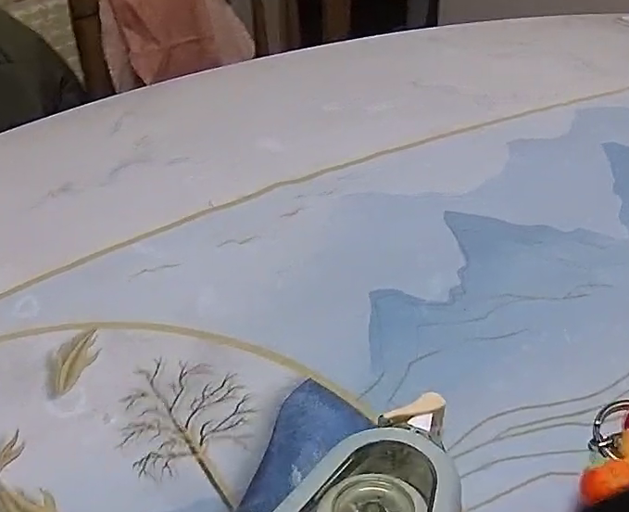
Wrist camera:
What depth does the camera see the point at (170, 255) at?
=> roughly 28.4 cm
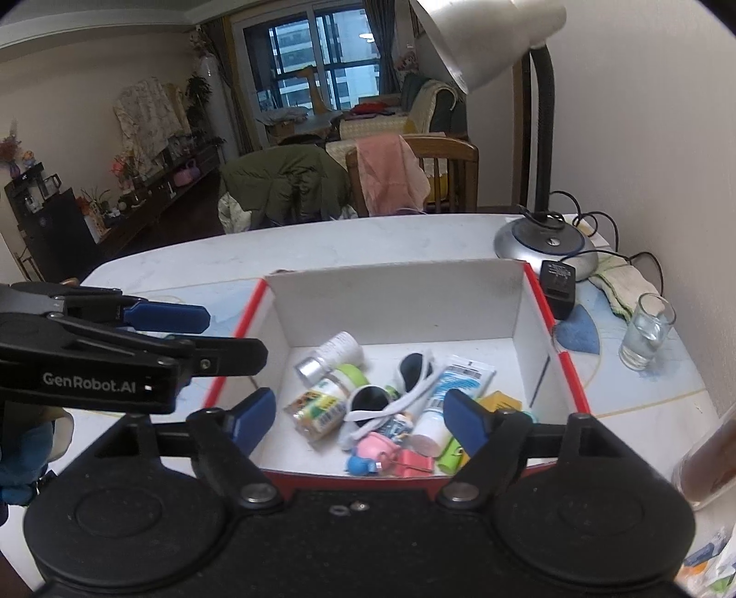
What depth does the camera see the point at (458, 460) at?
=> roughly 27.5 cm
